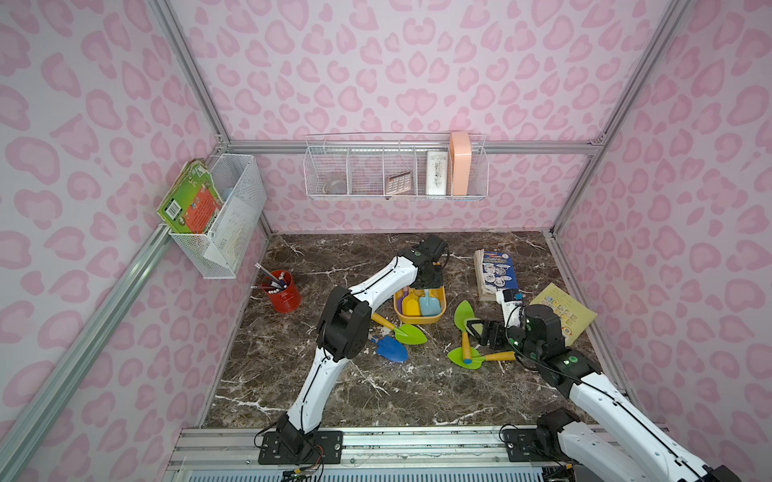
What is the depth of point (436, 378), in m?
0.864
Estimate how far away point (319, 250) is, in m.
1.182
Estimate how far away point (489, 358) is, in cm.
89.5
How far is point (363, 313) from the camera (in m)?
0.568
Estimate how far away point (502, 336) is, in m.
0.710
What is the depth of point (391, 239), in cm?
121.2
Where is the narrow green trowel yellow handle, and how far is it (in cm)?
(465, 311), 98.5 cm
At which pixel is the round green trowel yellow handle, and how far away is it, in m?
(456, 355), 0.894 m
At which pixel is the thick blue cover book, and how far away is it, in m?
(495, 271), 1.073 m
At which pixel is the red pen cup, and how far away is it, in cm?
(278, 284), 97.4 cm
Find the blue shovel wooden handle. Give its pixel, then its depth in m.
(389, 347), 0.918 m
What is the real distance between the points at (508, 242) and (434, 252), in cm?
52.6
